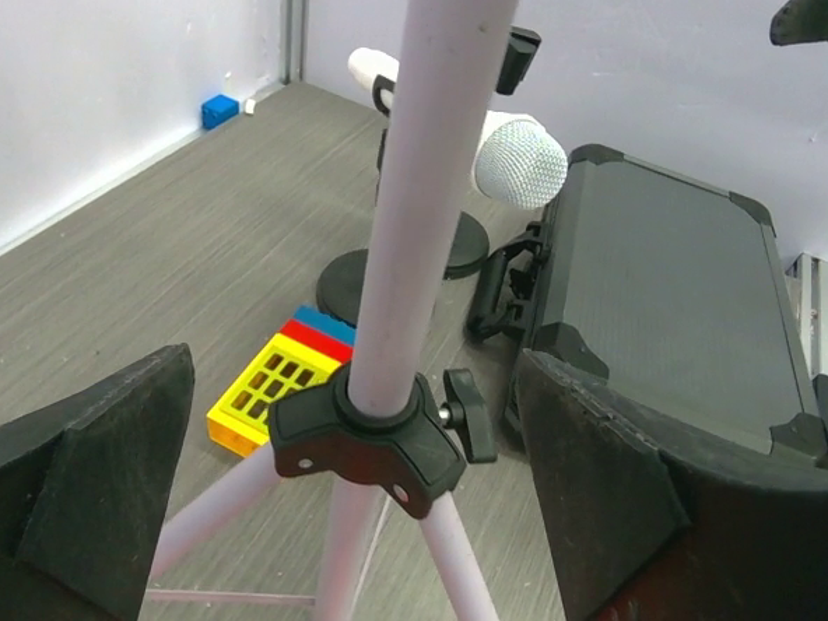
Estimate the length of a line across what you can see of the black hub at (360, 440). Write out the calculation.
True size ≈ 7.4 cm
Edge pixels: (271, 437), (494, 446)
Size in the image = √((494 - 271)² + (446 - 437)²) = 223 px
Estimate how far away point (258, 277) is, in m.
0.595
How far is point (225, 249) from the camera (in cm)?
61.9
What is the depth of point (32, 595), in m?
0.078
